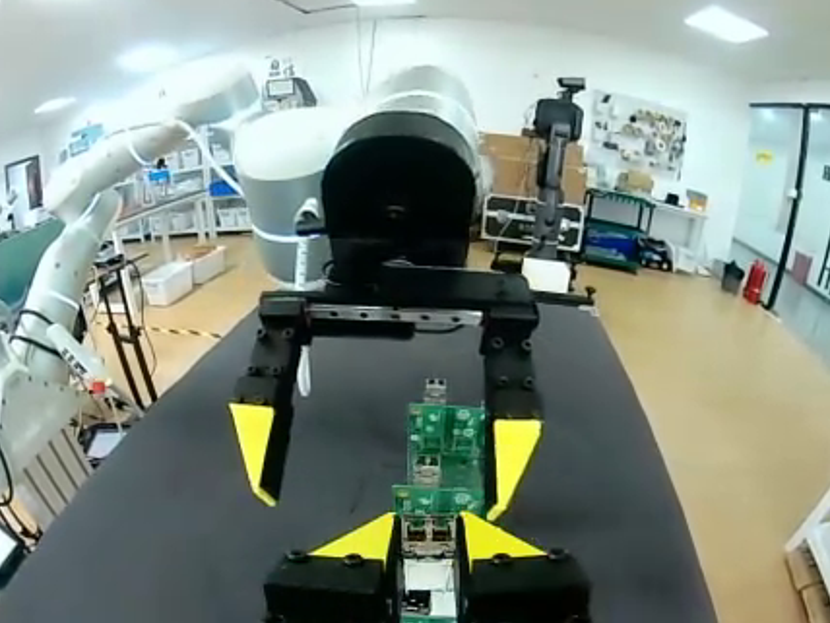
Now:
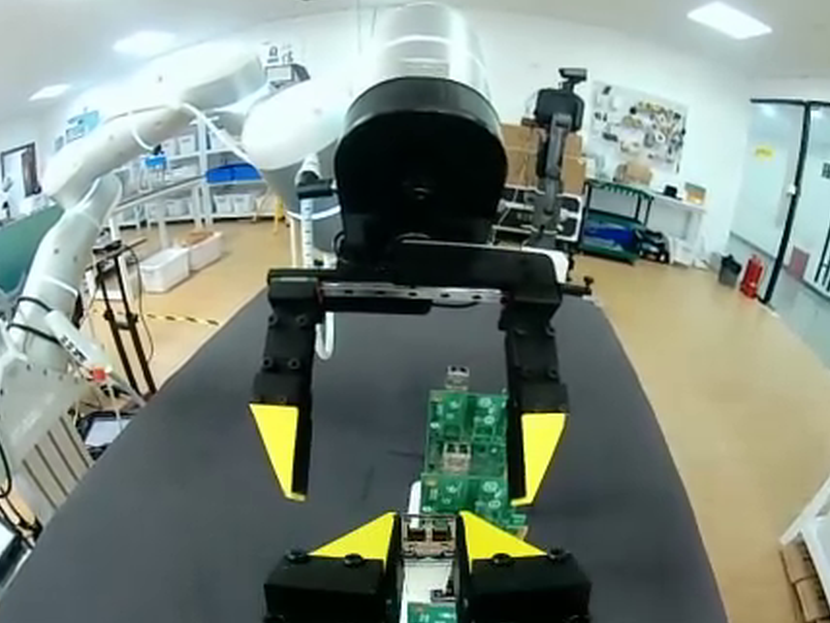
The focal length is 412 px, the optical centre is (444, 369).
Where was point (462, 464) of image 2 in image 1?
[433, 477]
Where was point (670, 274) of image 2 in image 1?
[672, 282]
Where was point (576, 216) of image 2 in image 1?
[578, 226]
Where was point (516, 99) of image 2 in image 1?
[517, 110]
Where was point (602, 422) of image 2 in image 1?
[594, 429]
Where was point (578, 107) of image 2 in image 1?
[577, 117]
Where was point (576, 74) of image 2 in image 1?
[575, 83]
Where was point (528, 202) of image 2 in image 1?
[530, 213]
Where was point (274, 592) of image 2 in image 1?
on the gripper
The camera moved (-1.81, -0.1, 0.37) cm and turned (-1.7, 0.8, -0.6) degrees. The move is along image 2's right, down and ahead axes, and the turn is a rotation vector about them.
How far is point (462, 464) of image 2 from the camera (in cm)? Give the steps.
Same point in image 1: (433, 477)
Lens distortion: small
With the camera's turn undone = (433, 477) rotated by (1.7, -0.8, 0.6) degrees = (426, 464)
Disparity in x = 426 - 462 = -36 px
Pixels from centre = 426 - 444 = -18 px
Depth = (focal length * move right - pixels from centre * move ahead) / disparity = (412 * (-1.81) - (-18) * 0.37) / (-36) = (-745.72 - (-6.66)) / (-36) = -739.06 / (-36) = 20.5 cm
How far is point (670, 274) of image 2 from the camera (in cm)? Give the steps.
Same point in image 1: (672, 282)
Lens distortion: too large to triangulate
Depth by eye: about 342.5 cm
